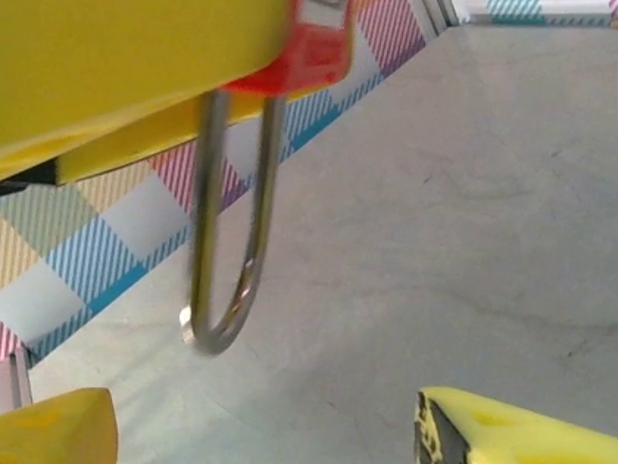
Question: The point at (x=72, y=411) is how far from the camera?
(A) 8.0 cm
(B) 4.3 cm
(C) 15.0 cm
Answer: A

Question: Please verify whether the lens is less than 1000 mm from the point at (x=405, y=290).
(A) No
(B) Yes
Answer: B

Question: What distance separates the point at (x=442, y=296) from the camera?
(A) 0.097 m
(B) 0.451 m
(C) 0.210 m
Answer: B

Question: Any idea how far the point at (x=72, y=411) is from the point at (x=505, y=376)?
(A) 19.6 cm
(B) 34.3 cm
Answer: B

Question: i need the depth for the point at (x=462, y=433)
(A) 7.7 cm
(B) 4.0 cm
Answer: A

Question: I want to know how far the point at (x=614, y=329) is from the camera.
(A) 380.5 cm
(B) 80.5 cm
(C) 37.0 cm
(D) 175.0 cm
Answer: C

